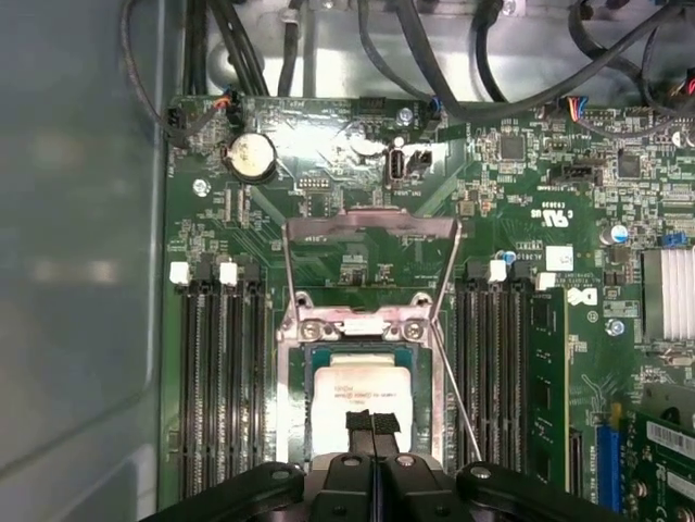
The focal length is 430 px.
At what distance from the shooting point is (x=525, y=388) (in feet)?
0.648

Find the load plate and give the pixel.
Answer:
(353, 221)

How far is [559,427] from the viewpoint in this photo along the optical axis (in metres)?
0.172

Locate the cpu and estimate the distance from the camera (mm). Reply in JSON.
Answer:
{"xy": [362, 382], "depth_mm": 191}

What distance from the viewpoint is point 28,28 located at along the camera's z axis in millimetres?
111

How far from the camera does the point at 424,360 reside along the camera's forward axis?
19.9cm

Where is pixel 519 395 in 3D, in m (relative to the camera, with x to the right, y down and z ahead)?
(0.080, 0.060, 0.199)

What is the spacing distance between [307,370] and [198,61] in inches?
6.50

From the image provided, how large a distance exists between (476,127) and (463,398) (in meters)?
0.130

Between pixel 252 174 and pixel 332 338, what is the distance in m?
0.083

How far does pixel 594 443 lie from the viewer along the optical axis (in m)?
0.203

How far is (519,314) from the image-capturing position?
0.200 metres

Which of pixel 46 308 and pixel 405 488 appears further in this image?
pixel 46 308

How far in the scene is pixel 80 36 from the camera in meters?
0.135

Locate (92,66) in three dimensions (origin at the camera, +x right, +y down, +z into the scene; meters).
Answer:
(-0.085, -0.067, 0.142)

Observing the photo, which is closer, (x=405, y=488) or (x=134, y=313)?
(x=405, y=488)

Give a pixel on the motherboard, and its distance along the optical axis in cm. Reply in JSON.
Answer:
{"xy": [326, 195], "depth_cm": 20.3}

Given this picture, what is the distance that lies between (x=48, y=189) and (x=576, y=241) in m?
0.214

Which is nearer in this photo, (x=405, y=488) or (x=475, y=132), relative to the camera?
(x=405, y=488)

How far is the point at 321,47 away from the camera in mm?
221
